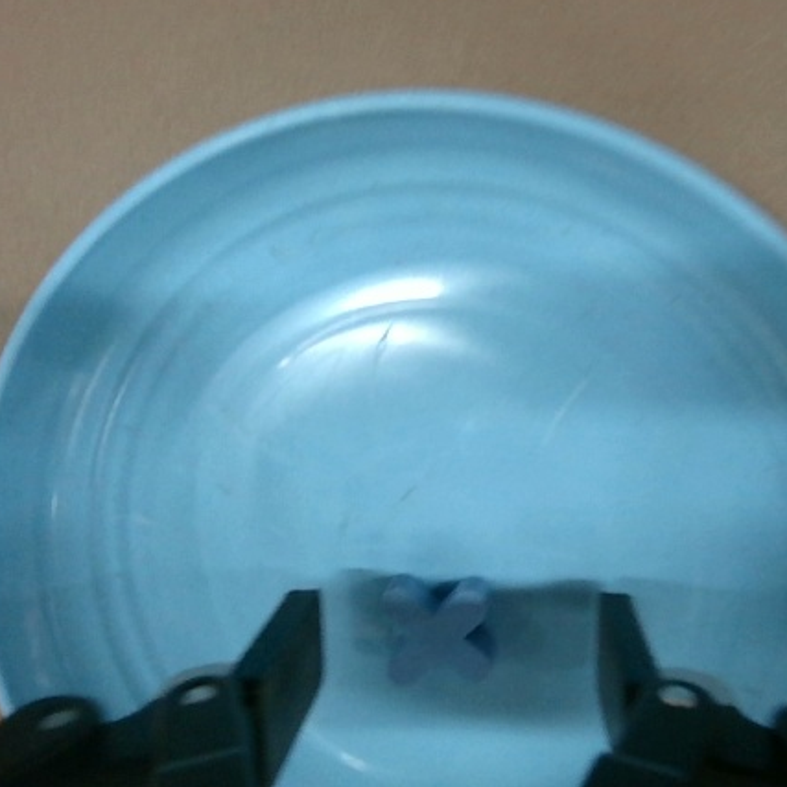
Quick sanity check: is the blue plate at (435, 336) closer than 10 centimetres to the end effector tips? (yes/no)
yes
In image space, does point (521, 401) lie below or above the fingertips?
above
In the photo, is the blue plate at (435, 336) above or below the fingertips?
above
